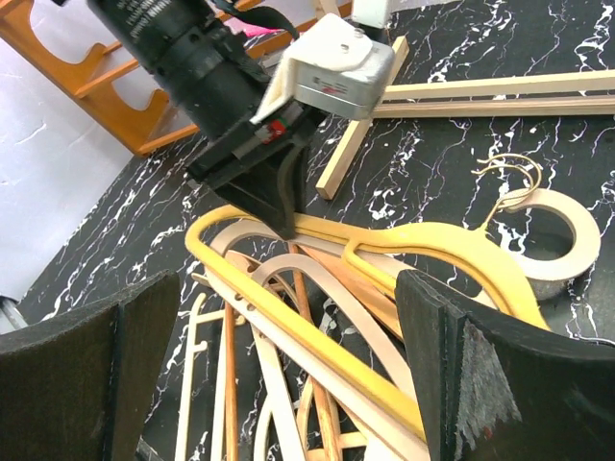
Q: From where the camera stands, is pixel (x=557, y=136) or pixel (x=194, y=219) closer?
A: pixel (x=557, y=136)
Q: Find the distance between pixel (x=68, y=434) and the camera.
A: 8 centimetres
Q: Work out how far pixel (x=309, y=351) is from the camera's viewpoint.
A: 26 centimetres
